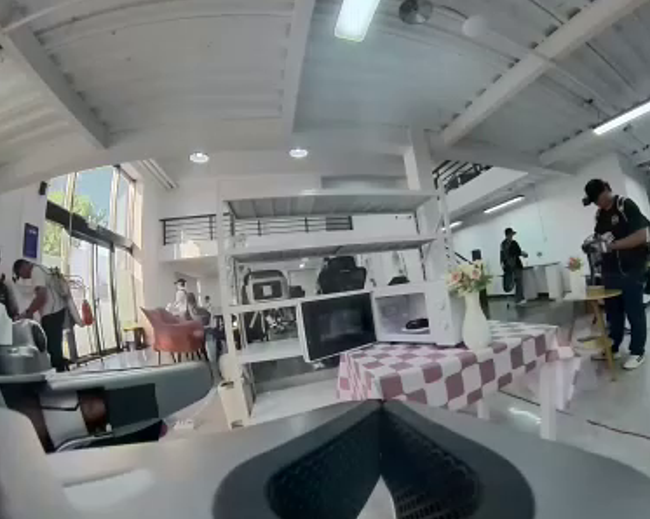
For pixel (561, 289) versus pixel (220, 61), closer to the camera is pixel (220, 61).
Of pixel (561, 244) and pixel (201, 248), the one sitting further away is pixel (201, 248).
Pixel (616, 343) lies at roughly 1.5 m from the camera.
